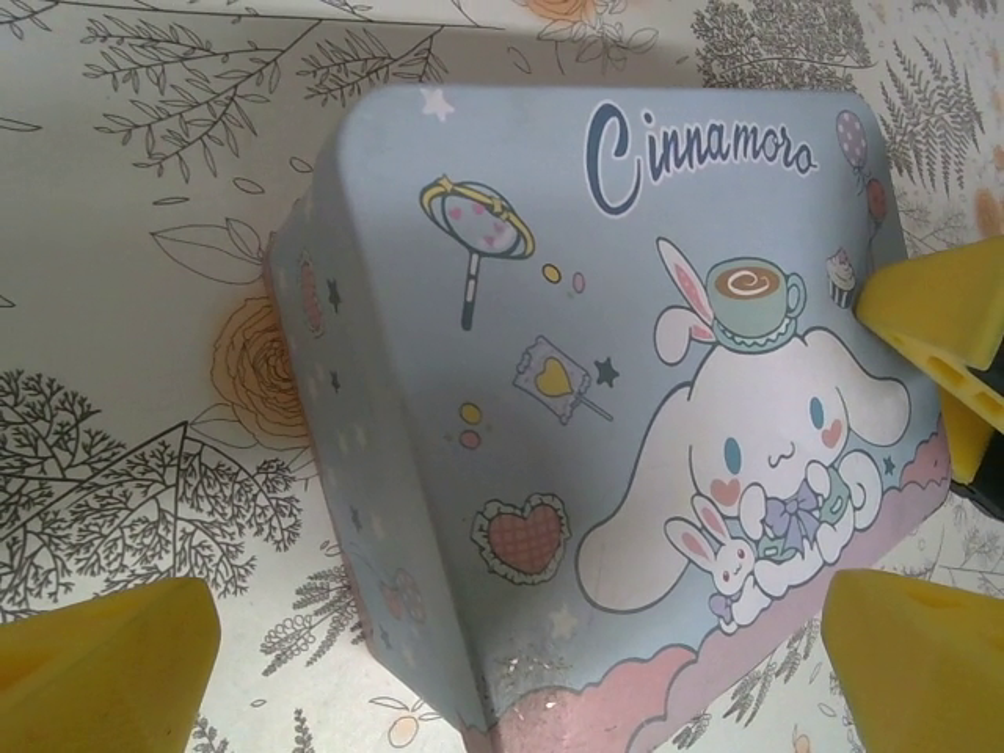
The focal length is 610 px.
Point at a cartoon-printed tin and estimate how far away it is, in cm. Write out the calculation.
Pixel: (612, 424)
Edges: (550, 88), (684, 720)
Size in the image = √((684 - 550)² + (720 - 88)²) = 646 px
Real size ≈ 12.6 cm
Distance = focal length × real size / size in the image = 610 × 12.6 / 646 = 11.9 cm
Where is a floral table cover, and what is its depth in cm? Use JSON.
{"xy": [165, 124], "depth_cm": 14.8}
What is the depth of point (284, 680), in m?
0.151
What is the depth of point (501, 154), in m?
0.108
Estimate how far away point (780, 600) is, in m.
0.139
